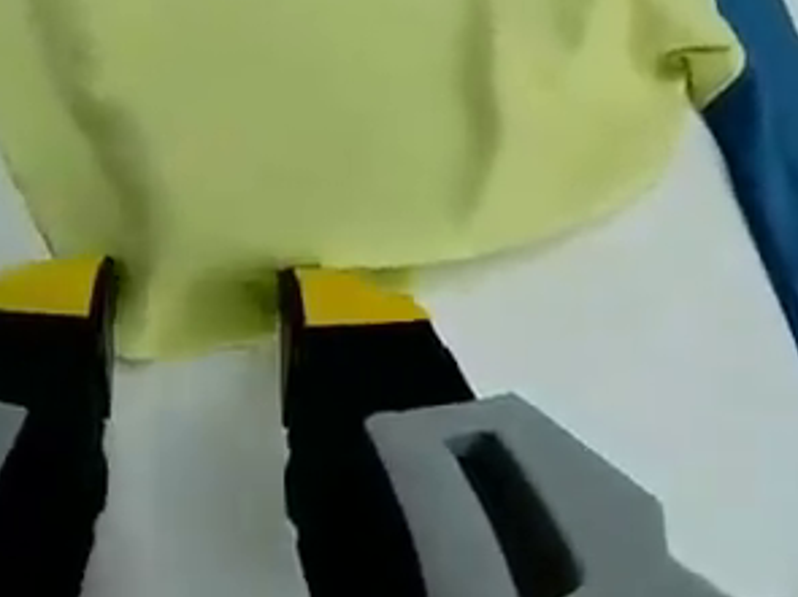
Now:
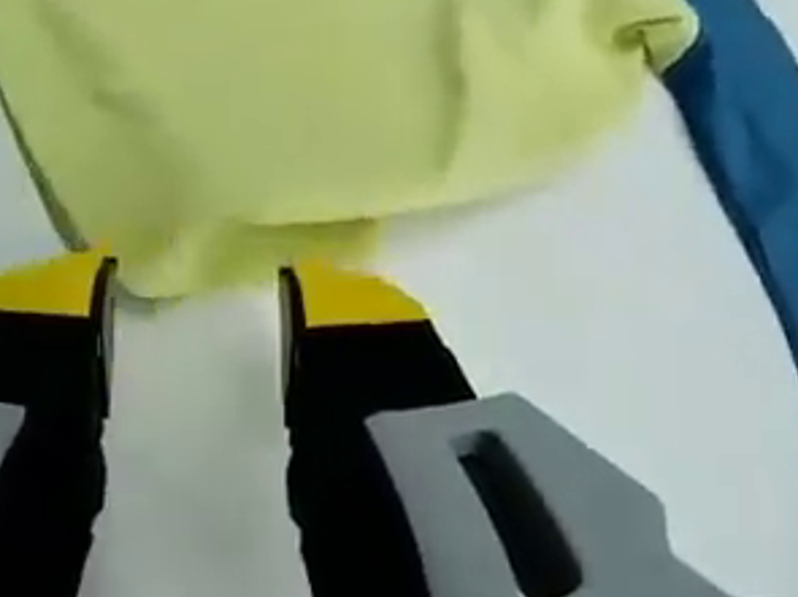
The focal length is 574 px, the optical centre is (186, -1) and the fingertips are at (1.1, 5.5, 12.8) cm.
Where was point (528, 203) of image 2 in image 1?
[559, 254]
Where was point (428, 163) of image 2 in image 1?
[451, 203]
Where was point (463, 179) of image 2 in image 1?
[490, 225]
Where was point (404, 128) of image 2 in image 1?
[424, 165]
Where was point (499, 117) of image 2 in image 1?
[531, 152]
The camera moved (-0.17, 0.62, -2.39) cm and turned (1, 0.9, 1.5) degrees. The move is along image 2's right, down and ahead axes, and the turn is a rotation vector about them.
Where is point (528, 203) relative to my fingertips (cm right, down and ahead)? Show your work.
Match in image 1: (559, 254)
Lens distortion: too large to triangulate
Depth ~ 14.8 cm
Right of the camera ~ 10.7 cm
Down from the camera ~ 6.4 cm
From the fingertips = (right, down, depth) - fingertips = (10.7, 6.4, 14.8) - (1.1, 5.5, 12.8) = (9.6, 0.9, 2.0) cm
Between the fingers? no
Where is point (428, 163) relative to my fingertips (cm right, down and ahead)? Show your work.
Match in image 1: (451, 203)
Lens distortion: too large to triangulate
Depth ~ 15.8 cm
Right of the camera ~ 7.3 cm
Down from the camera ~ 5.0 cm
From the fingertips = (right, down, depth) - fingertips = (7.3, 5.0, 15.8) - (1.1, 5.5, 12.8) = (6.2, -0.5, 3.0) cm
Between the fingers? no
